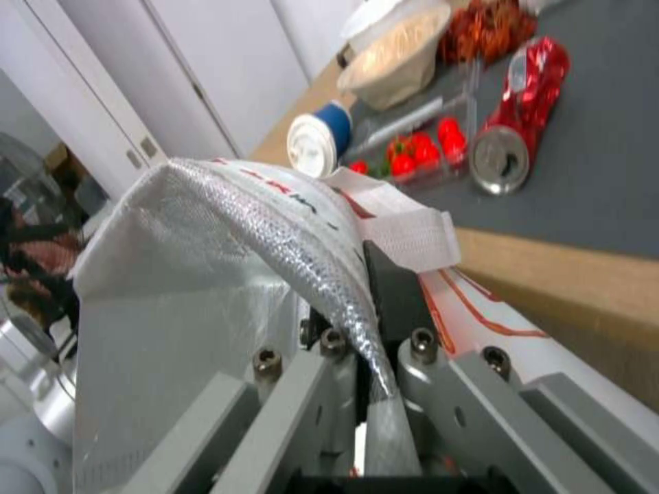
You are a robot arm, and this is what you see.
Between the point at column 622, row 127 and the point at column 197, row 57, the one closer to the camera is the point at column 622, row 127.
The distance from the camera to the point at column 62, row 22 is eighty-five centimetres.
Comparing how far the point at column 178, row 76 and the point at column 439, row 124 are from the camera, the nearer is the point at column 439, row 124.
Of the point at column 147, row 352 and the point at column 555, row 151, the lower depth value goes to the point at column 147, row 352.
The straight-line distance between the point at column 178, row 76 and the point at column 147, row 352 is one hundred ten centimetres.
